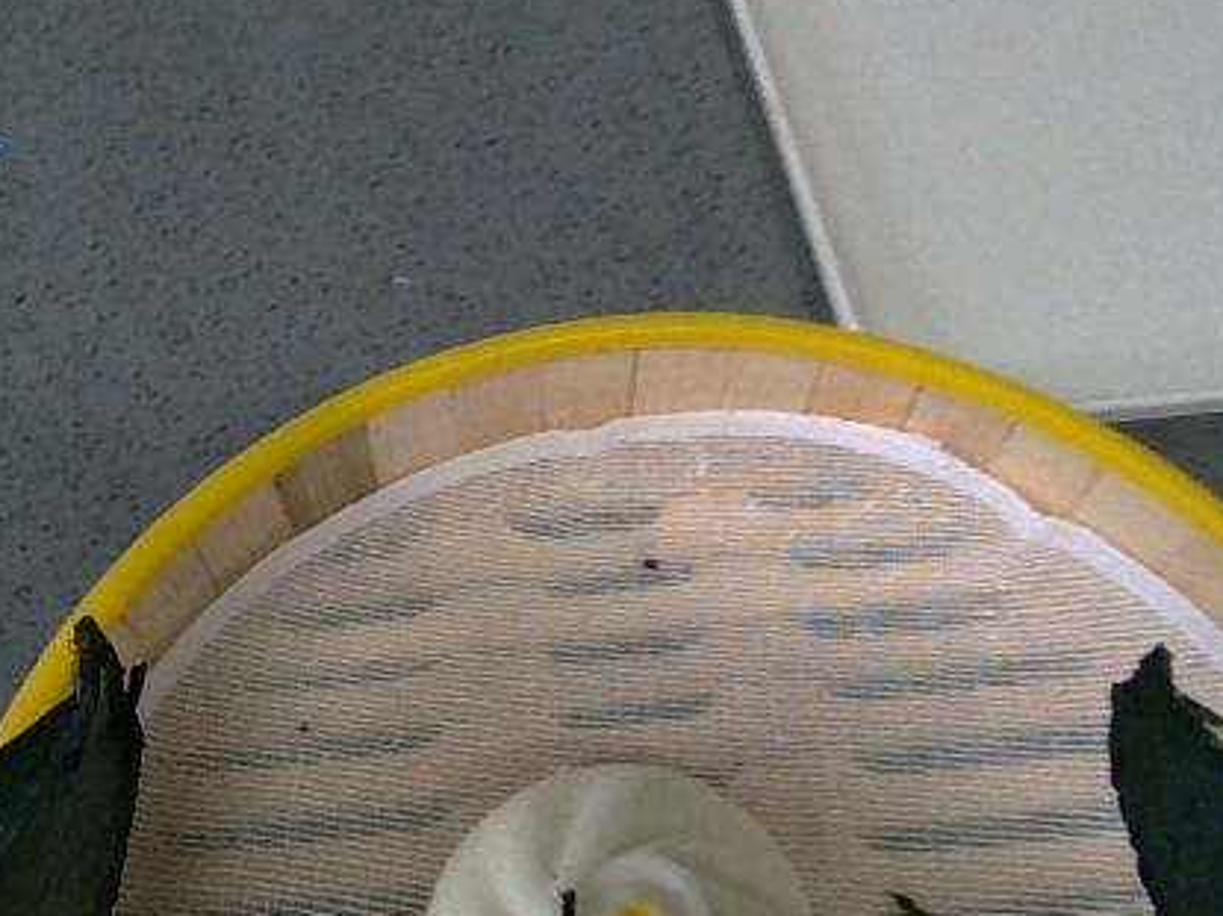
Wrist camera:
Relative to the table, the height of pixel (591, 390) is fifty-one millimetres.
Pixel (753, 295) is zero millimetres above the table.
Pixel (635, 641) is twenty-six millimetres above the table.
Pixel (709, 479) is thirty-four millimetres above the table.
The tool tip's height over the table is one hundred twenty-eight millimetres.
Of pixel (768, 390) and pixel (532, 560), pixel (768, 390) is higher.
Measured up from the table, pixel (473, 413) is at fifty-two millimetres.
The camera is two hundred twenty-three millimetres above the table.
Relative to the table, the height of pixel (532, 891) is fifty-seven millimetres.
